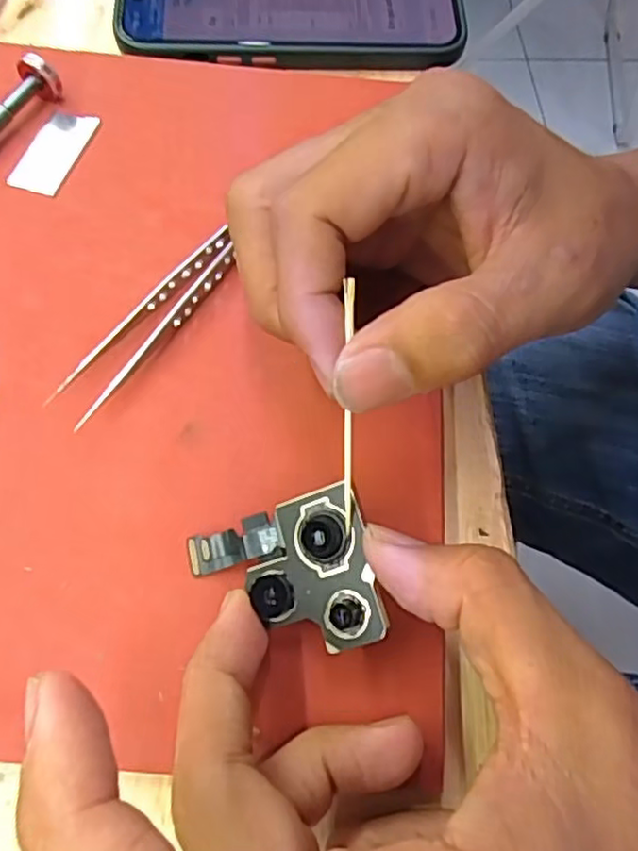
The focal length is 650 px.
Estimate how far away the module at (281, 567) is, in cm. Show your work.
Opposite edges: (191, 571), (361, 515)
True size ~ 4.6 cm
Apparent size = sqrt((361 - 191)**2 + (571 - 515)**2) = 179 px
Depth = focal length * true size / apparent size = 650 * 4.6 / 179 = 16.7 cm
